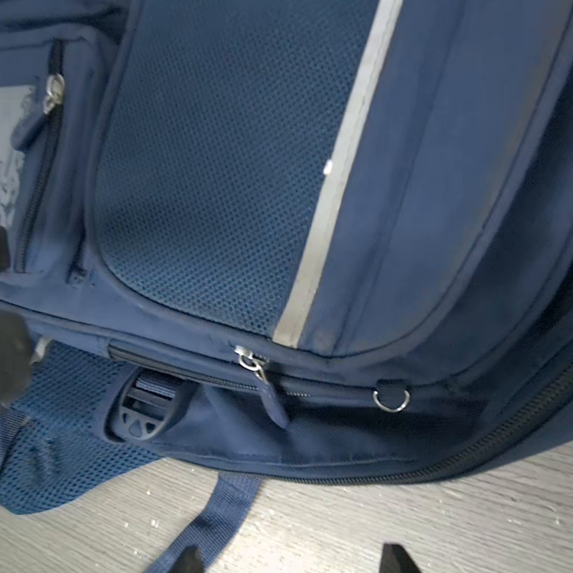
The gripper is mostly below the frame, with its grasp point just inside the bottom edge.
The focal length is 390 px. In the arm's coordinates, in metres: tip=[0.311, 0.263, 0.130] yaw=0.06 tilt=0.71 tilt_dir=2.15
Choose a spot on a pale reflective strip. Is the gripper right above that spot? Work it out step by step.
Pale reflective strip: at (301, 298)
Going straight down, the gripper lands at: (378, 475)
Offset right in the picture ≈ -0.009 m
Offset up in the picture ≈ 0.068 m
Picture right, in the arm's axes = (cos(yaw), sin(yaw)) = (cos(0.06), sin(0.06)) = (0.998, 0.060)
Picture up, in the arm's axes = (-sin(yaw), cos(yaw)) = (-0.060, 0.998)
Move = offset right × picture right + offset up × picture up = -0.009 × (0.998, 0.060) + 0.068 × (-0.060, 0.998) = (-0.013, 0.067) m
Target = tip + move = (0.311, 0.263) + (-0.013, 0.067) = (0.298, 0.330) m
Distance to move = √((-0.013)² + 0.067²) = 0.068 m
Lined up (within 0.02 m)? 0.068 ≥ 0.02, so no
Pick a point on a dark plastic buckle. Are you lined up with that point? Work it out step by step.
Dark plastic buckle: at (150, 407)
Going straight down, the gripper lands at: (378, 475)
Offset right in the picture ≈ -0.093 m
Offset up in the picture ≈ 0.033 m
Picture right, in the arm's axes = (cos(yaw), sin(yaw)) = (cos(0.06), sin(0.06)) = (0.998, 0.060)
Picture up, in the arm's axes = (-sin(yaw), cos(yaw)) = (-0.060, 0.998)
Move = offset right × picture right + offset up × picture up = -0.093 × (0.998, 0.060) + 0.033 × (-0.060, 0.998) = (-0.095, 0.027) m
Target = tip + move = (0.311, 0.263) + (-0.095, 0.027) = (0.216, 0.290) m
Distance to move = √((-0.095)² + 0.027²) = 0.099 m
Lined up (within 0.02 m)? 0.099 ≥ 0.02, so no
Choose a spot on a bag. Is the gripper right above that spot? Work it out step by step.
Bag: at (436, 214)
Going straight down, the gripper lands at: (378, 475)
Offset right in the picture ≈ 0.035 m
Offset up in the picture ≈ 0.087 m
Picture right, in the arm's axes = (cos(yaw), sin(yaw)) = (cos(0.06), sin(0.06)) = (0.998, 0.060)
Picture up, in the arm's axes = (-sin(yaw), cos(yaw)) = (-0.060, 0.998)
Move = offset right × picture right + offset up × picture up = 0.035 × (0.998, 0.060) + 0.087 × (-0.060, 0.998) = (0.030, 0.089) m
Target = tip + move = (0.311, 0.263) + (0.030, 0.089) = (0.341, 0.352) m
Distance to move = √(0.030² + 0.089²) = 0.094 m
Lined up (within 0.02 m)? 0.094 ≥ 0.02, so no
